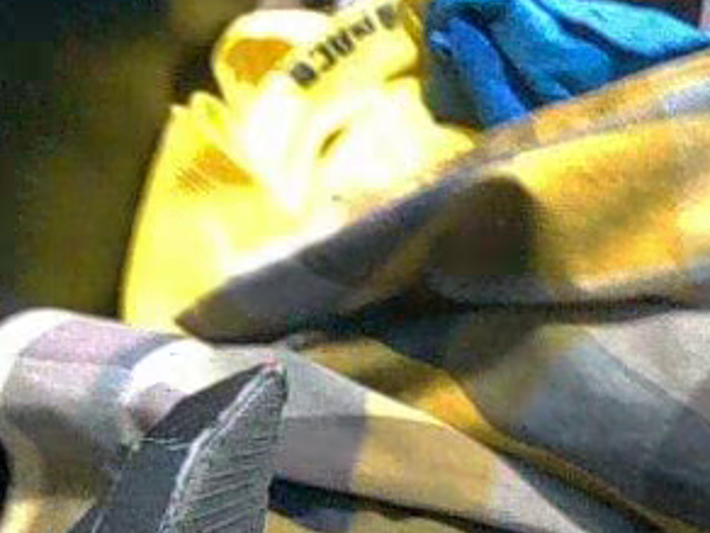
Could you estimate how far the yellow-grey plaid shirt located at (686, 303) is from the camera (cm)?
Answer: 21.6 centimetres, roughly.
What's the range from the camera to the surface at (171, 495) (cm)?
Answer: The camera is 8.4 centimetres from the surface at (171, 495).
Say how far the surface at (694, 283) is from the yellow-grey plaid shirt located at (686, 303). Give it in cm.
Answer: I'd say 0.6 centimetres.
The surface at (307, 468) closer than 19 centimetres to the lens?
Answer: No.
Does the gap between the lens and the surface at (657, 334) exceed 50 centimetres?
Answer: No.
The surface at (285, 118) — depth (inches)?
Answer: Maybe 16.8 inches.
